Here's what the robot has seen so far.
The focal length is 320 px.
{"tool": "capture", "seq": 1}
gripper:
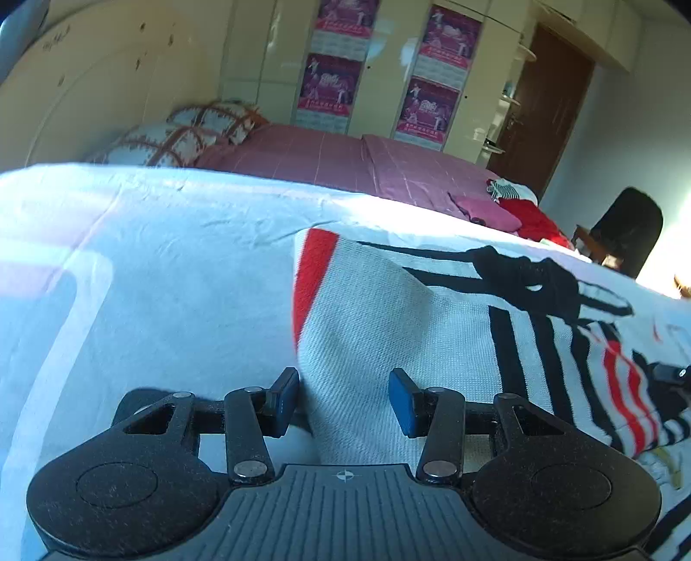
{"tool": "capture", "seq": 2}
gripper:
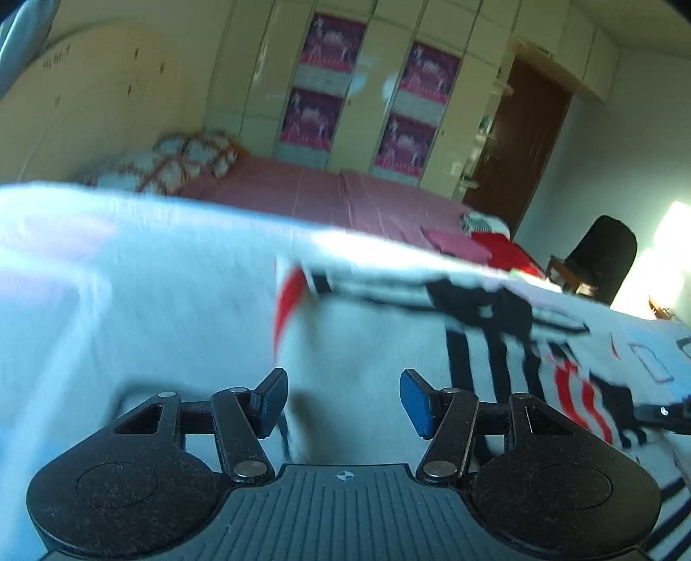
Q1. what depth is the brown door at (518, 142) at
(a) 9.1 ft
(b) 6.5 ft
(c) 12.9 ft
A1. (a)

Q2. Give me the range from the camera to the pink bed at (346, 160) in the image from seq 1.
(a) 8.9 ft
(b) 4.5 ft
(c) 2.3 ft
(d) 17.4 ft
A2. (b)

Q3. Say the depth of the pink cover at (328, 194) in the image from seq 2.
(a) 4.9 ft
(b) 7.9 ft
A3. (a)

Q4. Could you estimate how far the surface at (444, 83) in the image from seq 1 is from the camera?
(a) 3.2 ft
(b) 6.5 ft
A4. (b)

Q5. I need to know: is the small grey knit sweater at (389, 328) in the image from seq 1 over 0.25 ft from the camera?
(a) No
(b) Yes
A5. (b)

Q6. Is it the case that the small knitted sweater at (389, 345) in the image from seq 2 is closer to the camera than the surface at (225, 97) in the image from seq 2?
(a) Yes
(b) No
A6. (a)

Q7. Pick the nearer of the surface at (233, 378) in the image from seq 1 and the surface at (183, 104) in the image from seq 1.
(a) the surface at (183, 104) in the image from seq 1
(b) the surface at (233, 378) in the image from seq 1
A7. (b)

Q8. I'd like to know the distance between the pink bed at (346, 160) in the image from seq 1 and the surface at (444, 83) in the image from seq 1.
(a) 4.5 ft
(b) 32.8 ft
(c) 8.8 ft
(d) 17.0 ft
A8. (a)

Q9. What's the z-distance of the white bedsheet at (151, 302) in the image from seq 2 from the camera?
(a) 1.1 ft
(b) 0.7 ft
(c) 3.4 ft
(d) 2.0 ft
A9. (b)

